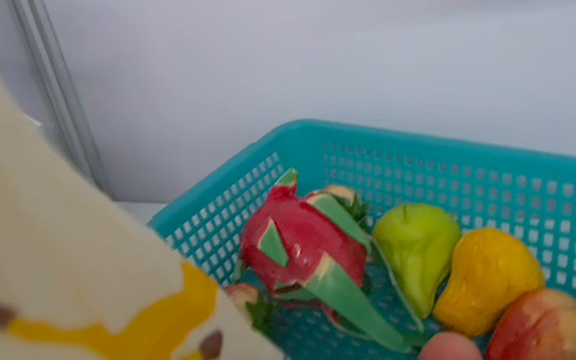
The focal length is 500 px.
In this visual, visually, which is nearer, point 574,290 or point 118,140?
point 574,290

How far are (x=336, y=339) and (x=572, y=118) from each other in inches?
11.16

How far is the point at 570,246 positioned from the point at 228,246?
11.26 inches

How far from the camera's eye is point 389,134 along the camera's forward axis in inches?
18.99

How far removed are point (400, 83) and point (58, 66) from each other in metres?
0.45

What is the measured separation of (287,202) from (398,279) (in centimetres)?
10.8

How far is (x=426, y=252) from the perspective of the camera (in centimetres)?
42.2

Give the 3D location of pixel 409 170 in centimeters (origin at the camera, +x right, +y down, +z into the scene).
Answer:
(11.0, -1.1, 47.4)

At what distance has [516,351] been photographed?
0.35 meters

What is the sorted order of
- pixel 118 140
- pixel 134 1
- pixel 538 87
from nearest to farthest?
pixel 538 87 < pixel 134 1 < pixel 118 140

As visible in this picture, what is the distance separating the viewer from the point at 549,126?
0.48m

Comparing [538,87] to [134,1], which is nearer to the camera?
[538,87]

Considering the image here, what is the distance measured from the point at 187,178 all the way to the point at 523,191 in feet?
1.36

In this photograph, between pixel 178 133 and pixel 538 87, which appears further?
pixel 178 133

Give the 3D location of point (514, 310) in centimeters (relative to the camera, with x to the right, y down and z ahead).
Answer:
(15.4, 8.2, 36.9)

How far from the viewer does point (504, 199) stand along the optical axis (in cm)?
42.6

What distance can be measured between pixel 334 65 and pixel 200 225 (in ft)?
0.69

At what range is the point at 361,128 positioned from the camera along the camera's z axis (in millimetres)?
502

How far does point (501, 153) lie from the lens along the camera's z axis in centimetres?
41.8

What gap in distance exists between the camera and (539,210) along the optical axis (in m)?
0.41

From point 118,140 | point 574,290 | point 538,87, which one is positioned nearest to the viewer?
point 574,290

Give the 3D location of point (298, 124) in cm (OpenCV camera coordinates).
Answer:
(0.9, -5.8, 53.7)

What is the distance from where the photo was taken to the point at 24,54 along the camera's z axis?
618mm
